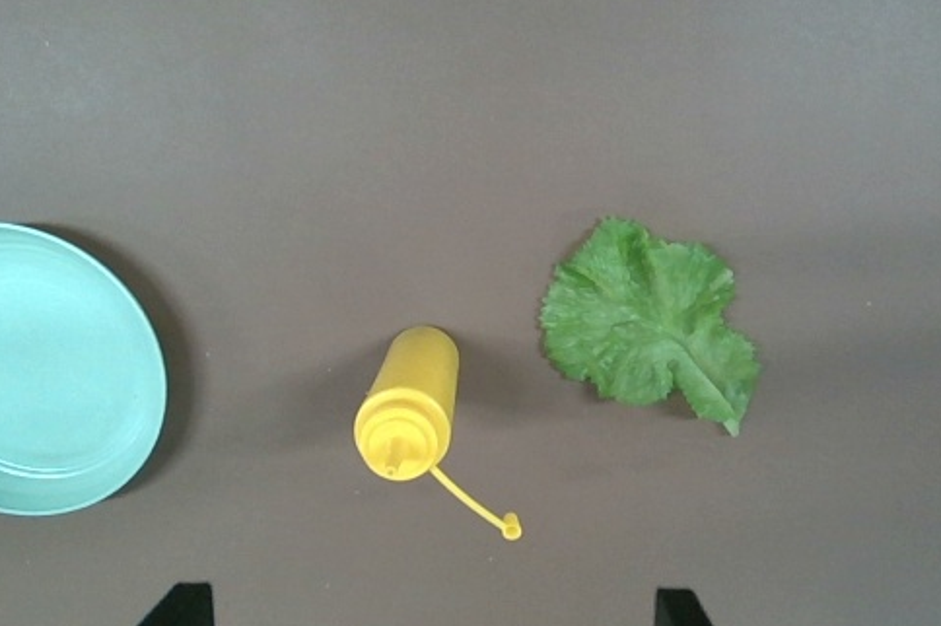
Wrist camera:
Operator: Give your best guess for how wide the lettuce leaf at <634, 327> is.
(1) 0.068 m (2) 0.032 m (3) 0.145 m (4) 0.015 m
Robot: 3
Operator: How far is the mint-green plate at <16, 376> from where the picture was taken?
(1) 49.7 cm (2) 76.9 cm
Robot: 1
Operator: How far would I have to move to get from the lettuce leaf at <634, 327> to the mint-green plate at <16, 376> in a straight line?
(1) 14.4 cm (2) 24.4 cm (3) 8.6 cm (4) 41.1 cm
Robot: 4
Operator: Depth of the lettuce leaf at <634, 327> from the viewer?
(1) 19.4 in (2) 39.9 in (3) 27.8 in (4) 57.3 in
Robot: 1
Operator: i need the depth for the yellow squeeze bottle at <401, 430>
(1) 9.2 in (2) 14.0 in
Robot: 2
